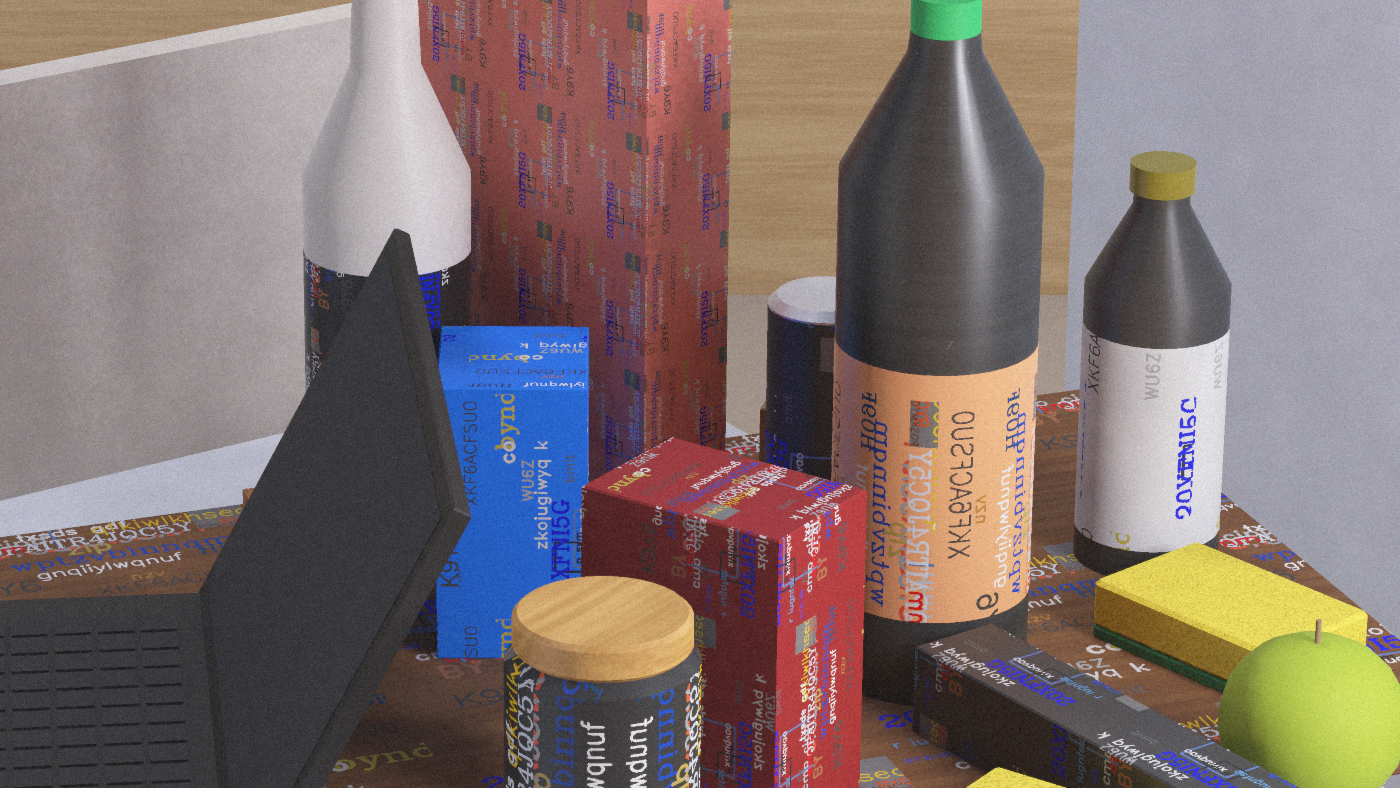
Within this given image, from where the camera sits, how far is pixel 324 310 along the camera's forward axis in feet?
7.95

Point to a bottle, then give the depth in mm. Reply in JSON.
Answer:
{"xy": [938, 347], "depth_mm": 2285}

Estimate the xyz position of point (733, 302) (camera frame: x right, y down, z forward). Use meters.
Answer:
(0.031, -0.084, 4.969)

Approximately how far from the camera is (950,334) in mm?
2283

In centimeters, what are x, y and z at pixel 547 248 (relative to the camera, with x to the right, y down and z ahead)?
(-6.9, -6.6, 244.7)

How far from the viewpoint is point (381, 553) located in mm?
2151

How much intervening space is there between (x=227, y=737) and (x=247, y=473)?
0.34m

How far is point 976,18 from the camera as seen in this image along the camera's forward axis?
226.8cm

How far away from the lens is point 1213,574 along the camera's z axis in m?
2.41

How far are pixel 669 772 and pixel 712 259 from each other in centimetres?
42.8

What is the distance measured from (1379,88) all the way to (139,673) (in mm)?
718

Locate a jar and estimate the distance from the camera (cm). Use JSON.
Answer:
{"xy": [602, 687], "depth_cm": 204.0}

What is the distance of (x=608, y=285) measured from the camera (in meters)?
2.42

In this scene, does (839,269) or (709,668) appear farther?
(839,269)

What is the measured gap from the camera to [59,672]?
2.34 meters

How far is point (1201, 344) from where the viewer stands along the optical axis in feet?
8.00

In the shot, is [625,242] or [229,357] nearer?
[625,242]

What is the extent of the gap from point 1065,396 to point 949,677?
41.7cm

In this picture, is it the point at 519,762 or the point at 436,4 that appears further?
the point at 436,4
